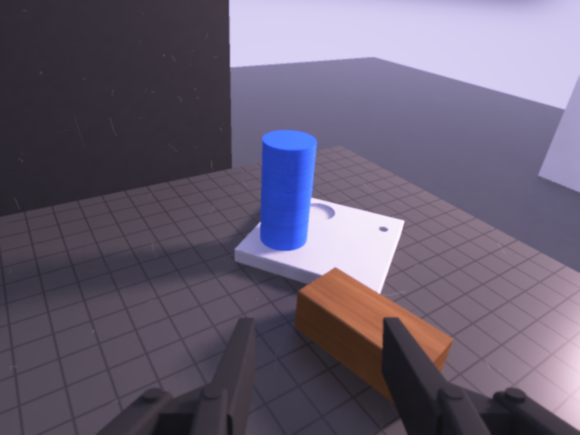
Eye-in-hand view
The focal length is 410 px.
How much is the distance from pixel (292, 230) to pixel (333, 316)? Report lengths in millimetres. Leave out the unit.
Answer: 74
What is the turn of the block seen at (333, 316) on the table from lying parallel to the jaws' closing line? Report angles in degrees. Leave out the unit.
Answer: 45
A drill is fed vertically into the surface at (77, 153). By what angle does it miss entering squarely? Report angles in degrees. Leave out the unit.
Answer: 90
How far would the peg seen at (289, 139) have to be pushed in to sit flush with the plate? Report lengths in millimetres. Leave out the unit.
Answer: 68
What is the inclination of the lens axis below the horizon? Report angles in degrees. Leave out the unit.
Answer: 31
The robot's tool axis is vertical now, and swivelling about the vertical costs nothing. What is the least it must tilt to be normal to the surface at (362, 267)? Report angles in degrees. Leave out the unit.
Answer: 0
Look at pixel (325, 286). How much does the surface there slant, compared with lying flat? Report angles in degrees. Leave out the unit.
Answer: 0
